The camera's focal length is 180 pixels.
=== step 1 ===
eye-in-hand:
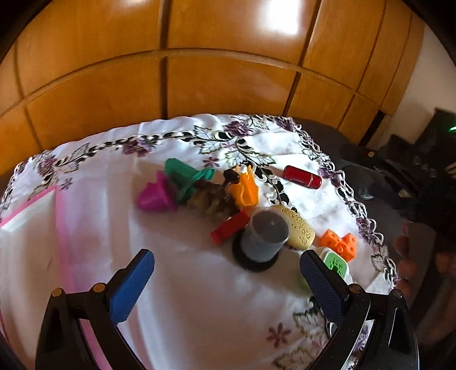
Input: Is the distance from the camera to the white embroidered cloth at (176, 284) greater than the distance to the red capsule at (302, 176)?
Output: no
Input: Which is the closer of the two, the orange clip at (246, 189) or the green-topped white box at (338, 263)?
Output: the green-topped white box
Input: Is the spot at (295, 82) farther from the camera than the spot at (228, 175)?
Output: yes
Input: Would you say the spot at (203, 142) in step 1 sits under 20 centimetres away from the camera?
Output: no
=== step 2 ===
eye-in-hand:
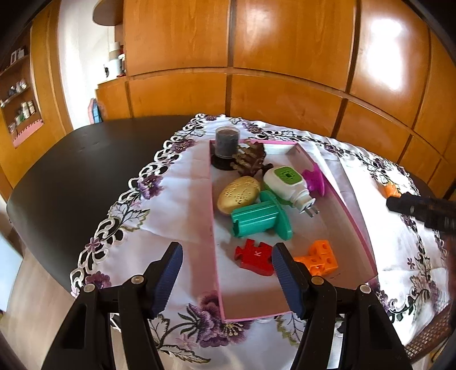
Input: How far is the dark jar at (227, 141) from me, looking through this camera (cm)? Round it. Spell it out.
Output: twenty-eight centimetres
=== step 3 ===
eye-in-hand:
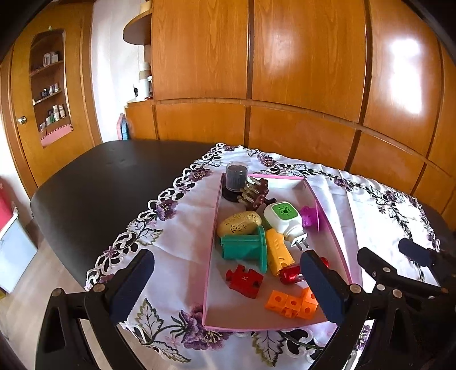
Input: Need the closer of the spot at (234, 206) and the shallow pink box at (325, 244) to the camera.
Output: the shallow pink box at (325, 244)
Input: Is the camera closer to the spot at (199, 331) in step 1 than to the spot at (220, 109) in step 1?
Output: yes
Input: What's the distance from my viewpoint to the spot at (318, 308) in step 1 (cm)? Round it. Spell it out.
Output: sixteen centimetres
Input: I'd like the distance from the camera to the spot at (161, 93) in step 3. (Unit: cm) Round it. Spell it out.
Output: fifty-six centimetres
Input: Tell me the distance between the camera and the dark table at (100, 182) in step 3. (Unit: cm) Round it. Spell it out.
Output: forty-two centimetres
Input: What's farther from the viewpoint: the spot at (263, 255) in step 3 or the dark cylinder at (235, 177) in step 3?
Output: the dark cylinder at (235, 177) in step 3
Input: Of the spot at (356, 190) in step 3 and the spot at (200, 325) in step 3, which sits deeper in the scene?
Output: the spot at (356, 190) in step 3
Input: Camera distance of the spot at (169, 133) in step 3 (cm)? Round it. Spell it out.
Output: sixty-six centimetres
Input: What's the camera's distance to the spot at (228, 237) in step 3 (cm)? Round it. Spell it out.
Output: twenty-three centimetres
